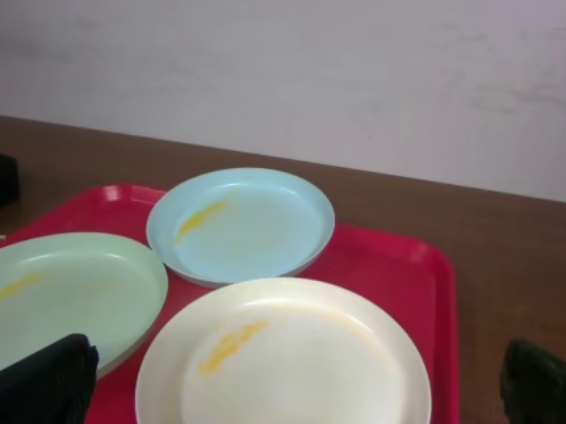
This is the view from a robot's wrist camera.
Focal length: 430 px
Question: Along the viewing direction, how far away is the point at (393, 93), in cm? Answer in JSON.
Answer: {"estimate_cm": 56.2}

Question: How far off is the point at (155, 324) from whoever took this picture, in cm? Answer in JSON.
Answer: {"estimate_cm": 34.2}

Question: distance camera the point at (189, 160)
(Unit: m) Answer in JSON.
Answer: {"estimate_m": 0.629}

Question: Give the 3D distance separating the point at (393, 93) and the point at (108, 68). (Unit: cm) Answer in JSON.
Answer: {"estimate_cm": 44.8}

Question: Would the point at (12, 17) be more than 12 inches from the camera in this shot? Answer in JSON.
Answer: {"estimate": true}

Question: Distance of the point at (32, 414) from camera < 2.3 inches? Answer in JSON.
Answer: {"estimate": false}

